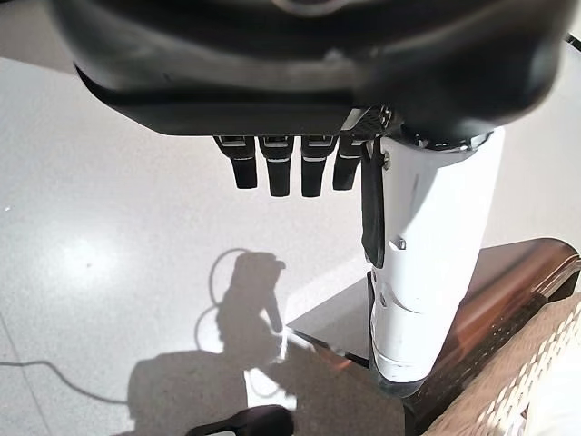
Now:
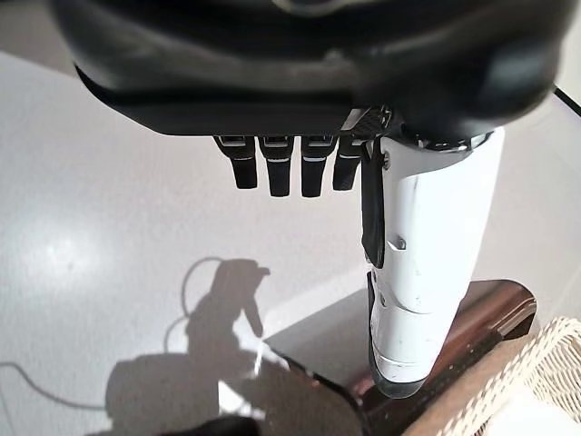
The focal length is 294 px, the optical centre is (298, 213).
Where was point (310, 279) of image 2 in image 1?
[329, 260]
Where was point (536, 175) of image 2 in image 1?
[559, 135]
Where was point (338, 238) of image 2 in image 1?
[354, 217]
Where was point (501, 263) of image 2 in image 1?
[529, 230]
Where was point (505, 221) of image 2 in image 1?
[530, 185]
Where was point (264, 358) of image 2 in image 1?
[289, 342]
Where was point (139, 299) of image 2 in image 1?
[159, 292]
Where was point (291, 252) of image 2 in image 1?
[308, 235]
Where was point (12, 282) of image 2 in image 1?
[33, 285]
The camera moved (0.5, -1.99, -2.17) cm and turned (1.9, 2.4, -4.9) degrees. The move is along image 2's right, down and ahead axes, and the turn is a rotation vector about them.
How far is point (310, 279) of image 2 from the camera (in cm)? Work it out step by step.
Same point in image 1: (329, 260)
Lens distortion: small
With the camera's turn undone = (329, 260) rotated by (-1.9, -2.4, 4.9) degrees = (312, 272)
Parallax in y = 272 - 279 = -7 px, too small to triangulate
Depth by eye ~ 67.5 cm
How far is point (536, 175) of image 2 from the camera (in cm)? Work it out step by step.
Same point in image 1: (559, 135)
Lens distortion: small
With the camera's turn undone = (559, 135) rotated by (-1.9, -2.4, 4.9) degrees = (541, 169)
Parallax in y = 169 - 175 = -6 px, too small to triangulate
Depth by eye ~ 101.9 cm
